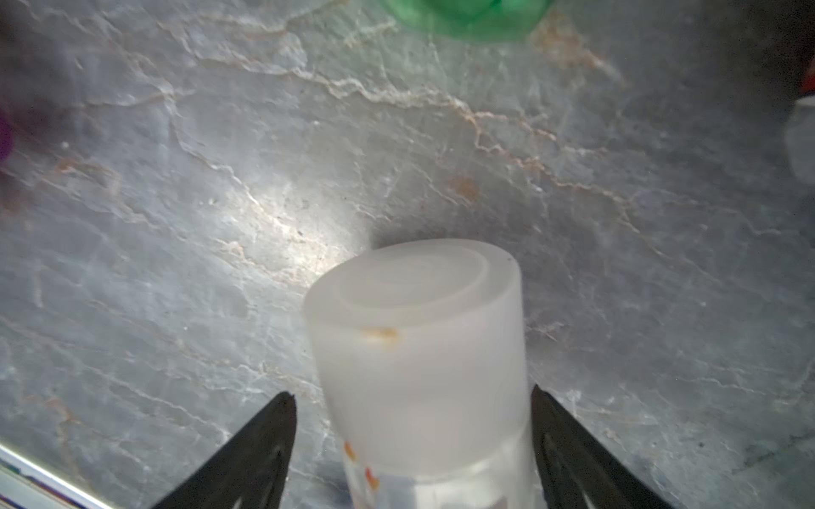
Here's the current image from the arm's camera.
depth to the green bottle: 3.4 inches.
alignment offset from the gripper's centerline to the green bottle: Right 0.8 inches / up 4.2 inches.
